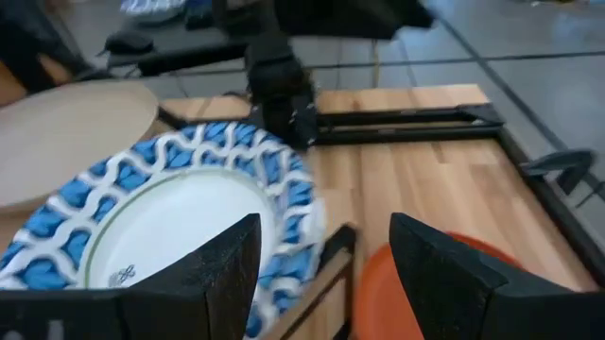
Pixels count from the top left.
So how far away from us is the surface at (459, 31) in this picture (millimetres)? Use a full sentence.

Along the camera's viewing axis, the surface at (459, 31) is 2951 mm out.

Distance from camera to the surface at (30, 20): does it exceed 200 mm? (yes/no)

Yes.

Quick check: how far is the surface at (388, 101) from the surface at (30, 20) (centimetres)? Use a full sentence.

Going straight from the surface at (388, 101) to the surface at (30, 20) covers 58.5 cm.

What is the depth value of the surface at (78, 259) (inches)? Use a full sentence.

Measured from the camera, the surface at (78, 259) is 7.9 in away.

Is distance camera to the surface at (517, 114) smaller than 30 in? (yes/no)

No.

